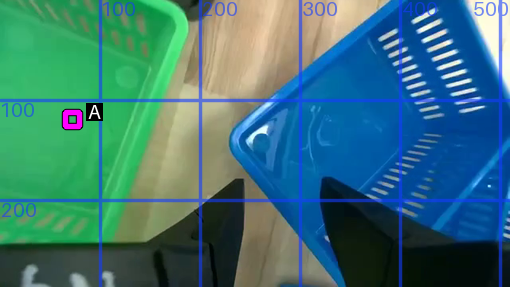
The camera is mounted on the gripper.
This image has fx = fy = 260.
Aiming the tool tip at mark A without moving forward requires 11.0 cm to the left and 2.0 cm up.
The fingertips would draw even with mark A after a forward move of 3.8 cm.
